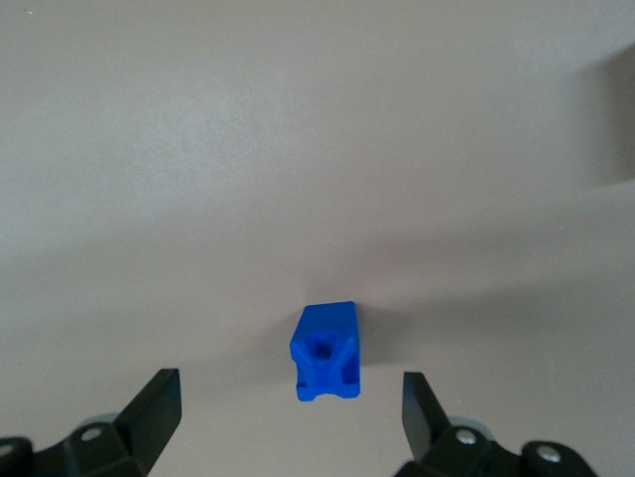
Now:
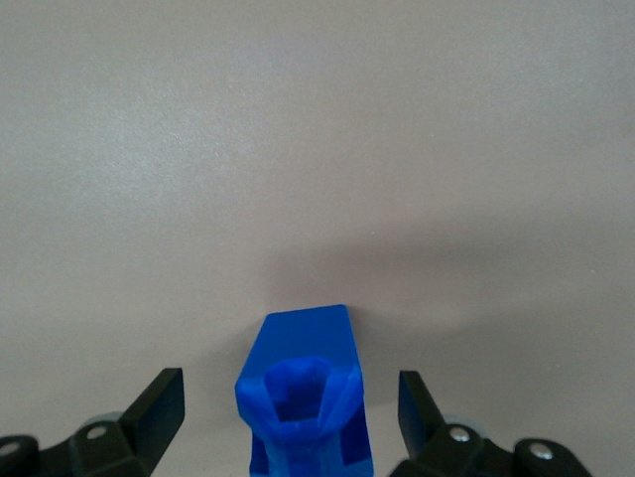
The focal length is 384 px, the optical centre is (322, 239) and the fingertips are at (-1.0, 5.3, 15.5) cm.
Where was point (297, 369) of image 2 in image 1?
[322, 337]
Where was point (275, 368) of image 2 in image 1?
[310, 336]
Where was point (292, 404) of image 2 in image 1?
[318, 353]
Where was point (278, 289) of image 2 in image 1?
[314, 285]
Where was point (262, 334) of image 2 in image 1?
[302, 317]
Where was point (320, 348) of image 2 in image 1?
[335, 326]
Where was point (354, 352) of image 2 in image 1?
[356, 330]
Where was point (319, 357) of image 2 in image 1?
[334, 331]
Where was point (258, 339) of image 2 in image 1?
[300, 320]
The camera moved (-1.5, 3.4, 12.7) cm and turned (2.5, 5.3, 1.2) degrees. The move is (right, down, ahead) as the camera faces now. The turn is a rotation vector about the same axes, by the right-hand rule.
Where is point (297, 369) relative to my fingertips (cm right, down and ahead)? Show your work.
In image 1: (322, 337)
Lens distortion: small
Without the rotation = (322, 337) rotated by (-2.5, -5.3, -1.2) degrees = (288, 356)
Parallax in y = 356 - 369 = -13 px
Pixels from centre = 356 - 239 = 117 px
Depth = (focal length * move down - pixels from centre * move ahead) / parallax = (384 * 3.4 - 117 * 12.7) / (-13) = (1305.6 - 1485.9) / (-13) = -180.3 / (-13) = 13.9 cm
Right of the camera = (x - centre x) * depth / focal length = (297 - 322) * 13.9 / 384 = -0.9 cm
Down from the camera = (y - centre y) * depth / focal length = (369 - 239) * 13.9 / 384 = 4.7 cm
From the fingertips = (right, down, depth) - fingertips = (-0.9, 4.7, 13.9) - (-1.0, 5.3, 15.5) = (0.1, -0.6, -1.6) cm
Between the fingers? yes
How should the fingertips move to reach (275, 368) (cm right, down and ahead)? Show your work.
In image 1: (310, 336)
Lens distortion: small, but there's too little parallax to triangulate reliably
Depth by eye ≈ 14.3 cm
Right of the camera = (x - centre x) * depth / focal length = (275 - 322) * 14.3 / 384 = -1.8 cm
Down from the camera = (y - centre y) * depth / focal length = (368 - 239) * 14.3 / 384 = 4.8 cm
From the fingertips = (right, down, depth) - fingertips = (-1.8, 4.8, 14.3) - (-1.0, 5.3, 15.5) = (-0.8, -0.5, -1.2) cm
Between the fingers? yes
